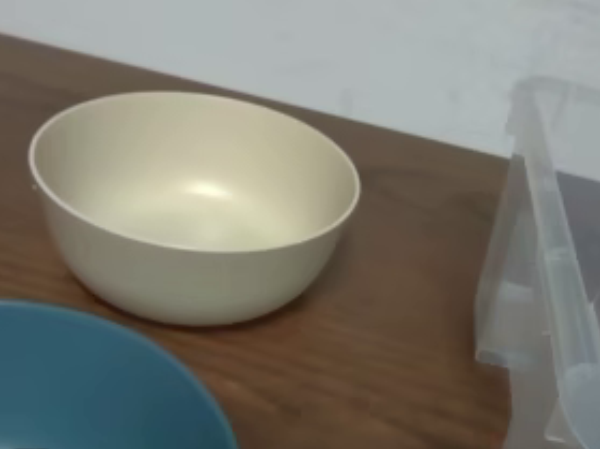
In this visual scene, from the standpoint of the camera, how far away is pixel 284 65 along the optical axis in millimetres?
599

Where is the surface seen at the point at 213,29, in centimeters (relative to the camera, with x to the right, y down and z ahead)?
(-7.0, -16.3, 59.6)

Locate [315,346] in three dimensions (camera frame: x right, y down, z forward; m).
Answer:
(0.008, 0.063, 0.361)

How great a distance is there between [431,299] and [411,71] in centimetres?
24.1

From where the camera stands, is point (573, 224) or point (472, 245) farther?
point (472, 245)

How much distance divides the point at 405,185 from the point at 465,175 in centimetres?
6.3

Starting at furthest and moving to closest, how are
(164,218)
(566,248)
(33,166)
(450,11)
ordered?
(450,11), (164,218), (33,166), (566,248)

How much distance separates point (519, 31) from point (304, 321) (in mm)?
316

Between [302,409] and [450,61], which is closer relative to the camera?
[302,409]

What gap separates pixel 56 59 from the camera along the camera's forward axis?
2.012 feet

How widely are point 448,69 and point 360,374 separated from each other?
315mm

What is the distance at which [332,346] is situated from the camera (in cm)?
36.3

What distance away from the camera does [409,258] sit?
1.450ft

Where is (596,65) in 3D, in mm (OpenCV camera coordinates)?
(239, -128, 542)

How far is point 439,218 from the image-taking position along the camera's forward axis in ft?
1.62

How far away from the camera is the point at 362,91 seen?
1.956 ft

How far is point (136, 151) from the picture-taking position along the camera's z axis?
432 millimetres

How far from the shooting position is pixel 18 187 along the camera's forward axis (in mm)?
444

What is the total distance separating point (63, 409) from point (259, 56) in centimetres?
39.1

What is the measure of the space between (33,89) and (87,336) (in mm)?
341

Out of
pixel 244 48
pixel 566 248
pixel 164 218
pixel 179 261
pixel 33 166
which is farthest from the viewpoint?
pixel 244 48

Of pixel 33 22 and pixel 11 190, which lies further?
pixel 33 22

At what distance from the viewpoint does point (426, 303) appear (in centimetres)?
40.5
